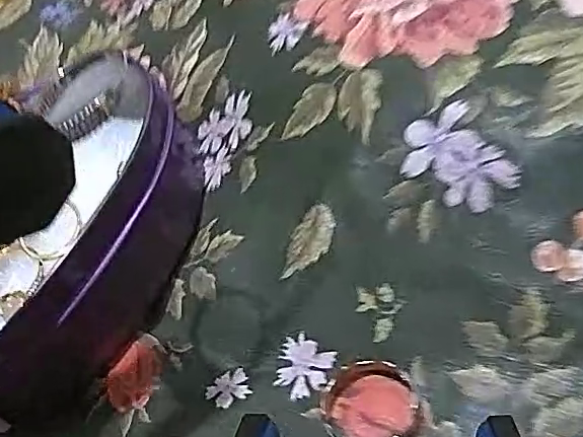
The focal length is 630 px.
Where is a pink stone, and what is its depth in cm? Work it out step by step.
Pixel: (372, 408)
Edges: (327, 431), (413, 388)
Span in pixels = √((413 − 327)² + (431 − 388)²) = 96 px
Actual span ≈ 2.1 cm
Distance from the camera = focal length × actual span / span in pixels = 630 × 2.1 / 96 = 13.8 cm
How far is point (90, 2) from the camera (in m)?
0.235
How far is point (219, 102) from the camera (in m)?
0.178
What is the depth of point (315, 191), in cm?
15.5
